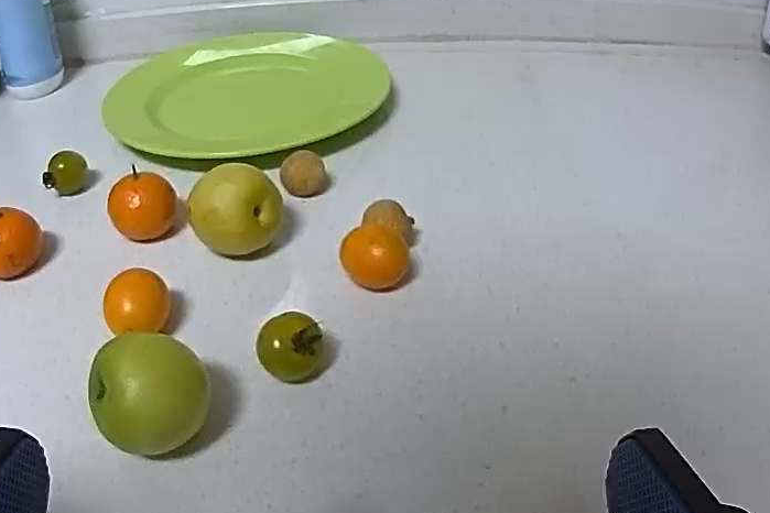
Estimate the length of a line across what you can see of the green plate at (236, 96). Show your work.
True size ≈ 22.1 cm
Opposite edges: (103, 118), (386, 71)
Size in pixels = √((386 - 103)² + (118 - 71)²) = 287 px
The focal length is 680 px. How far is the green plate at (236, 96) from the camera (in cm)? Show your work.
Distance = focal length · true size / size in pixels = 680 · 22.1 / 287 = 52.4 cm
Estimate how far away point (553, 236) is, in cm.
37.4
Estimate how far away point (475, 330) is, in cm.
31.8
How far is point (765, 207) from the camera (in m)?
0.386
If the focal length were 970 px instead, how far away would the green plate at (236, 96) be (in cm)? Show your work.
Distance = focal length · true size / size in pixels = 970 · 22.1 / 287 = 74.7 cm
